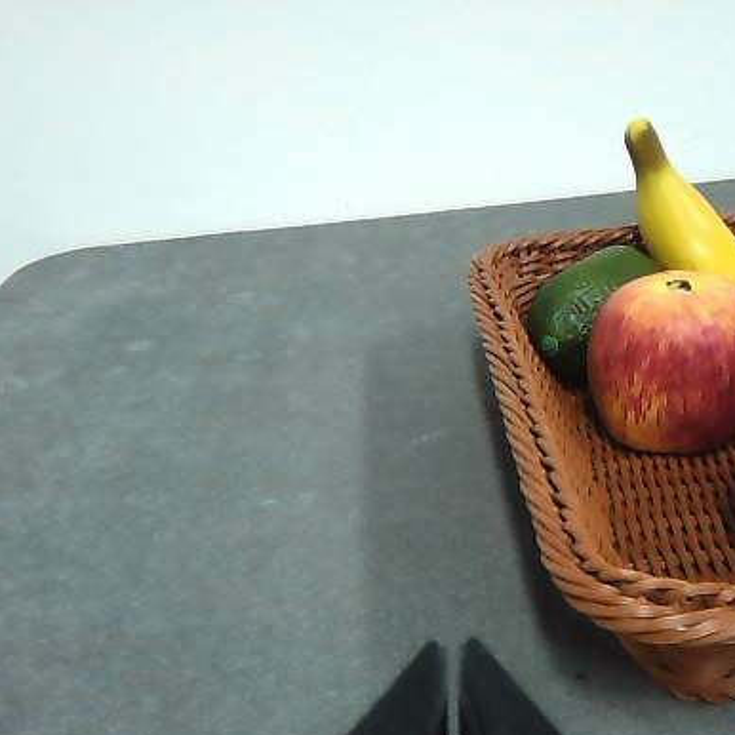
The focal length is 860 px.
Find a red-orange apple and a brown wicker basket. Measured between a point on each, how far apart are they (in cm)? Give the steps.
Red-orange apple: pixel (678, 341), depth ~ 32.2 cm
Brown wicker basket: pixel (644, 553), depth ~ 30.9 cm
Difference in the image plane ~ 7.9 cm
Depth difference = 32.2 - 30.9 = 1.3 cm
Total distance = sqrt(difference in the image plane**2 + depth difference**2) = sqrt(7.9**2 + 1.3**2) = 8.0 cm
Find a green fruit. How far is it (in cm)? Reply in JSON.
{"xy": [568, 299], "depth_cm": 38.9}
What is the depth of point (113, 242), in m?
0.70
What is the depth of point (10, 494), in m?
0.39
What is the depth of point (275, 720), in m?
0.27
